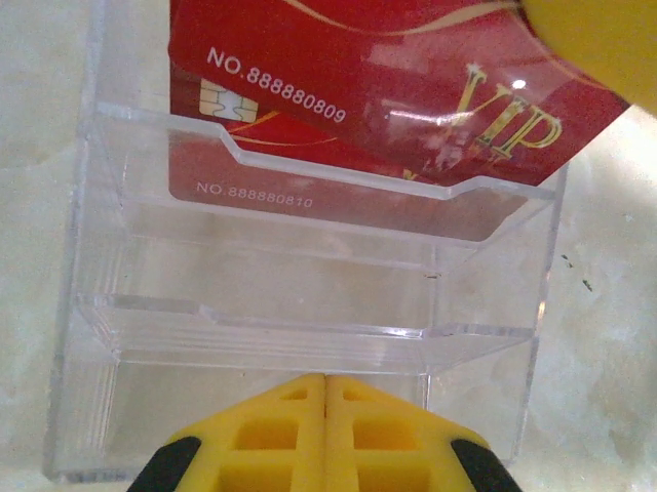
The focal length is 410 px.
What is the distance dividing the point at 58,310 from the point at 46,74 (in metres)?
0.070

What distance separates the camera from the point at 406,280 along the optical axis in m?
0.144

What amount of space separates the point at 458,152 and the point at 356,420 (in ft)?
0.190

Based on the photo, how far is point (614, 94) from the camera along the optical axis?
0.075 m

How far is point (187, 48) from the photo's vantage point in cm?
6.6

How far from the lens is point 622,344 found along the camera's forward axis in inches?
6.70

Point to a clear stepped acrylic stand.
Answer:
[257,297]

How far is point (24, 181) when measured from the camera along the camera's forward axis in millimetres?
114

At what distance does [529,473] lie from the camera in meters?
0.151

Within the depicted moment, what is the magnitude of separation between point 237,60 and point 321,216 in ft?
0.145

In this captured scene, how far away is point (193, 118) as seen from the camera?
7.7cm

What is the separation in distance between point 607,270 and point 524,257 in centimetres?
4.4

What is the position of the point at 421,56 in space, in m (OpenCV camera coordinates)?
(0.017, -0.033, 0.070)

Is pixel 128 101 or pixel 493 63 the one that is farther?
pixel 128 101

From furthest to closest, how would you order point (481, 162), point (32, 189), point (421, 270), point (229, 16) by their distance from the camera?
point (421, 270) > point (32, 189) > point (481, 162) > point (229, 16)

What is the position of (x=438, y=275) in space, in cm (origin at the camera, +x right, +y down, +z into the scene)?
(4.3, 0.9, 14.8)

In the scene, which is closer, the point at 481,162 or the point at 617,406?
the point at 481,162

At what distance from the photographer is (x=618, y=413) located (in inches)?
6.54
